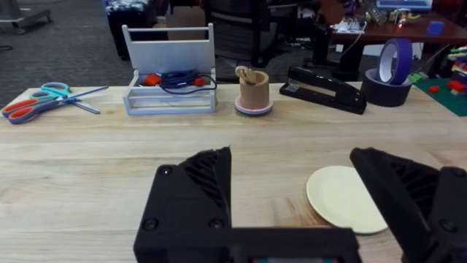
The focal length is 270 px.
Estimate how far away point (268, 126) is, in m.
0.515
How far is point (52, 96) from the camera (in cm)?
60.5
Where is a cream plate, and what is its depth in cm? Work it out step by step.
Position in the image: (339, 198)
Edges: (322, 168), (359, 233)
Span in the image = √((359 − 322)² + (233 − 168)²) = 75 px
Real span ≈ 10.9 cm
Depth = focal length × real span / span in the image = 270 × 10.9 / 75 = 39.2 cm
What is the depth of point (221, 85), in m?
0.657
